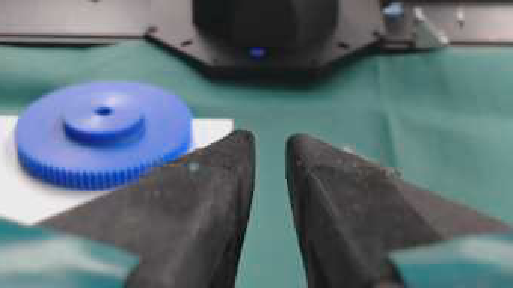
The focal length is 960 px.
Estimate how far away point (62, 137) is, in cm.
63.0
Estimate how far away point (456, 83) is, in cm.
72.5
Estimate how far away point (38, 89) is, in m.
0.715
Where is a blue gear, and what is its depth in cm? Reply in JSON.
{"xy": [97, 134], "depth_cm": 61.6}
